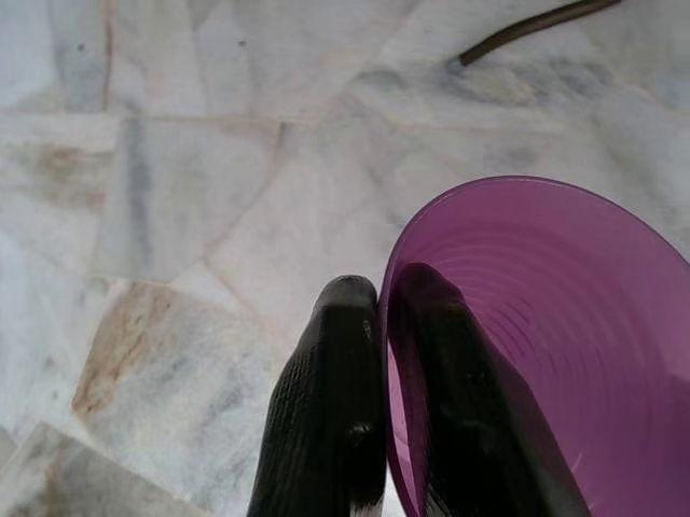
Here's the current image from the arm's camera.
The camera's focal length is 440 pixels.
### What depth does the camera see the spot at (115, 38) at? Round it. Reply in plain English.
The distance between the camera and the spot at (115, 38) comes out to 0.90 m.

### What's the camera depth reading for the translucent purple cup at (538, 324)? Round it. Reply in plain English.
The translucent purple cup at (538, 324) has a depth from the camera of 0.14 m.

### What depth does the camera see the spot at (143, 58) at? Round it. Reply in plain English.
The spot at (143, 58) is at a depth of 0.88 m.

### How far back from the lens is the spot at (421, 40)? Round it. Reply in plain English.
Looking through the camera, the spot at (421, 40) is about 0.76 m away.

